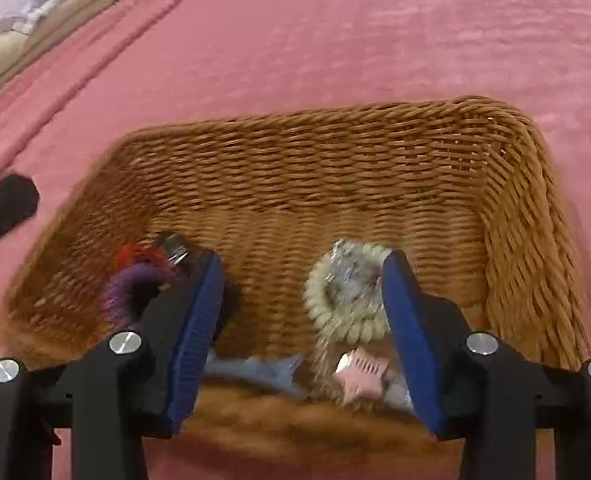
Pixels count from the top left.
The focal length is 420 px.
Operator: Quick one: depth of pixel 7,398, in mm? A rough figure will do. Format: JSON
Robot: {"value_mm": 64}
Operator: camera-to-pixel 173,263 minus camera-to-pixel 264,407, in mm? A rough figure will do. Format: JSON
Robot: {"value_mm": 56}
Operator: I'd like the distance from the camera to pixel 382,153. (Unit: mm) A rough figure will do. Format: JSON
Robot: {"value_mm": 240}
